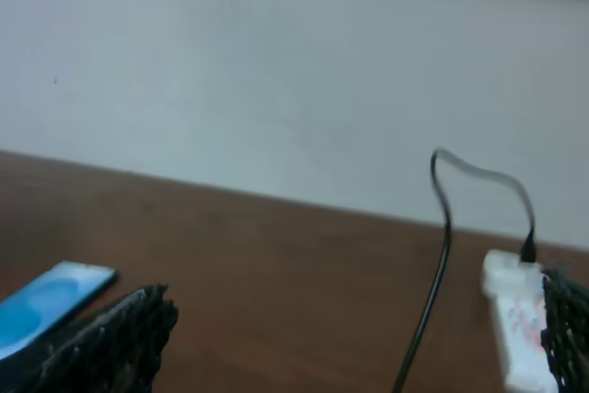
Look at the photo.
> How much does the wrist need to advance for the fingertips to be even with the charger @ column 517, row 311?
0.238 m
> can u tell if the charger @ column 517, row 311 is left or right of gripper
right
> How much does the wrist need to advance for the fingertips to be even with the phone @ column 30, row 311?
0.208 m
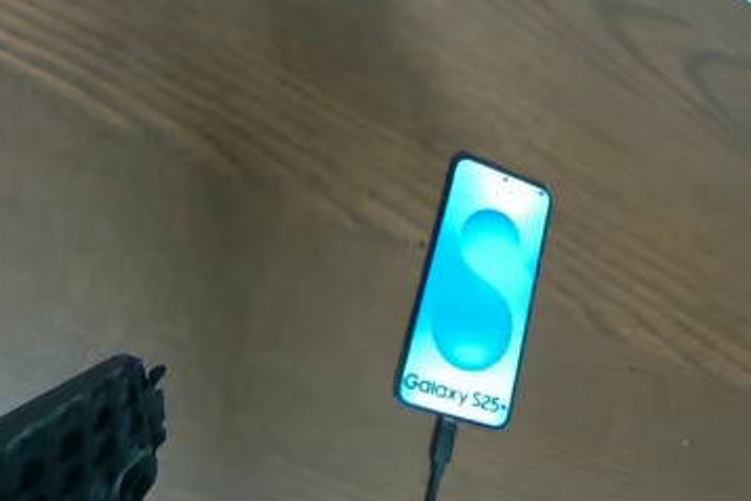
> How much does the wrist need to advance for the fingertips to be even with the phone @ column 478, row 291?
0.272 m
